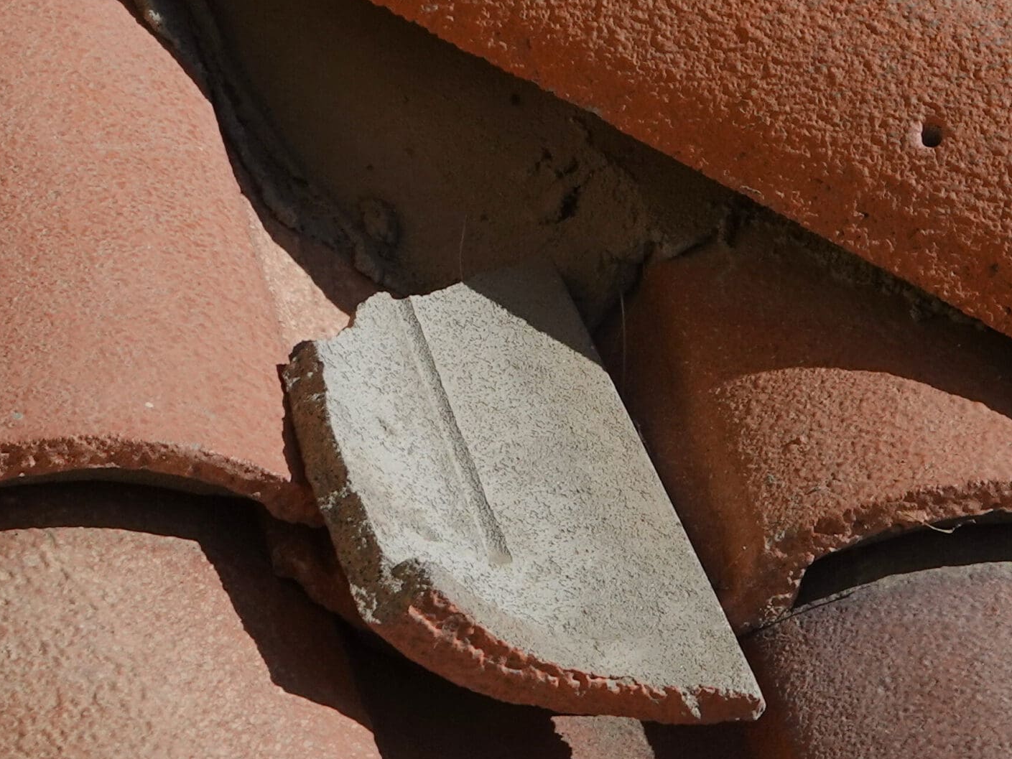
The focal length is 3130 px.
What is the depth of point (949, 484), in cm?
98.0
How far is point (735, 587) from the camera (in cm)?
99.8
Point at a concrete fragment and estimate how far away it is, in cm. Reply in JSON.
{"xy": [509, 506], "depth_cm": 97.8}
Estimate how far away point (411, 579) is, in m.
0.926
